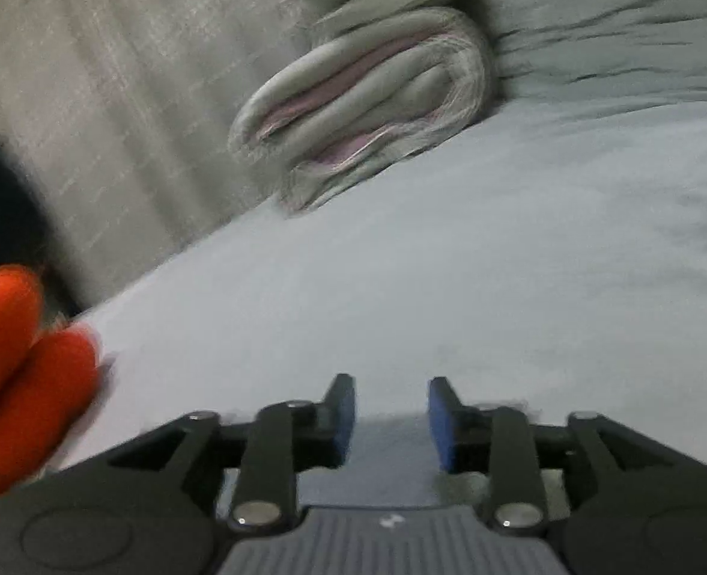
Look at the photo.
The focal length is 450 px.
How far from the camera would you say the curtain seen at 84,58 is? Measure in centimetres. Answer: Around 180.9 cm
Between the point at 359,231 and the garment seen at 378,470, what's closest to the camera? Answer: The garment seen at 378,470
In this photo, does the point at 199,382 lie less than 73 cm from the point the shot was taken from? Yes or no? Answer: Yes
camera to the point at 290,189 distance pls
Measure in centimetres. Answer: Around 81.3 cm
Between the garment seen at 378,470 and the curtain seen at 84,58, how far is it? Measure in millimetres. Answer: Around 2520 mm
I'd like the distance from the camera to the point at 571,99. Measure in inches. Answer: Around 19.5 in
